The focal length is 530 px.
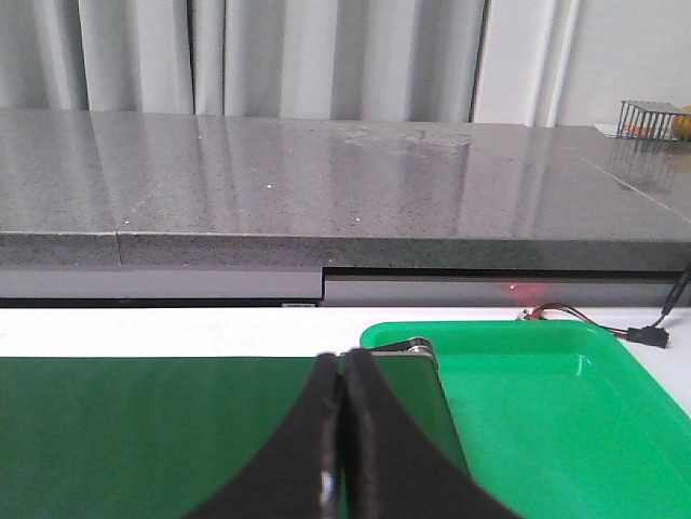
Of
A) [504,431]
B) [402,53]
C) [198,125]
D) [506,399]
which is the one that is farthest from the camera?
[402,53]

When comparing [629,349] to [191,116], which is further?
[191,116]

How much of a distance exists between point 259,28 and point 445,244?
2.315 feet

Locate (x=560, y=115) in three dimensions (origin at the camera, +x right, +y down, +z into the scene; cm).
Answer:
(47.5, -28.6, 116.2)

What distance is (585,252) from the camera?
2.003ft

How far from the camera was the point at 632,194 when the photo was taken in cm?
76.1

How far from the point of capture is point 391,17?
3.492 ft

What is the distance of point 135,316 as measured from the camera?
0.59 metres

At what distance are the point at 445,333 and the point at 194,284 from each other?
0.28m

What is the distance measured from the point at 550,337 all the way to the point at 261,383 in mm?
315

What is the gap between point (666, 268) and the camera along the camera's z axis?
2.057 ft

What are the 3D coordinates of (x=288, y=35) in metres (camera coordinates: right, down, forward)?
(-0.109, -0.433, 1.094)

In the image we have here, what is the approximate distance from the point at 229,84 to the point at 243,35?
0.332 feet

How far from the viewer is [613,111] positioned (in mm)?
1165

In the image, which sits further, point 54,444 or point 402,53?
point 402,53

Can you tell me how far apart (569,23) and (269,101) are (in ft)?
2.07

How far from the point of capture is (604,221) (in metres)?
0.66

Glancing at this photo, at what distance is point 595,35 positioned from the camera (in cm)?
109.4

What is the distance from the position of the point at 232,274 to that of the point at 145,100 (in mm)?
685

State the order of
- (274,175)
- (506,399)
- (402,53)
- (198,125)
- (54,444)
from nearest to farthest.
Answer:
(54,444) → (506,399) → (274,175) → (198,125) → (402,53)

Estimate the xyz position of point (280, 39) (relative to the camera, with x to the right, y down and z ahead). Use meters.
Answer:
(-0.127, -0.427, 1.100)

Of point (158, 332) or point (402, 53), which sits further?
point (402, 53)

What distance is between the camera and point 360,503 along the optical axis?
68 millimetres
